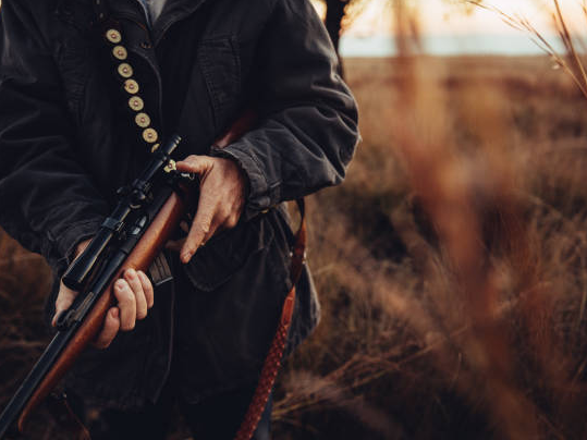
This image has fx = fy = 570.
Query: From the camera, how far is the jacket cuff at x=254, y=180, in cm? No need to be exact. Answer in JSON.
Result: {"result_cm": 79}
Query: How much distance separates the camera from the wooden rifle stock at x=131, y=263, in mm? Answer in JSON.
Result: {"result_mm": 768}
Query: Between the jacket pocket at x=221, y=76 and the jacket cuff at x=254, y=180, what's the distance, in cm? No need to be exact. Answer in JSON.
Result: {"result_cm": 18}
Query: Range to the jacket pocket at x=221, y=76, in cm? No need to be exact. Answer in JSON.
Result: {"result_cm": 85}
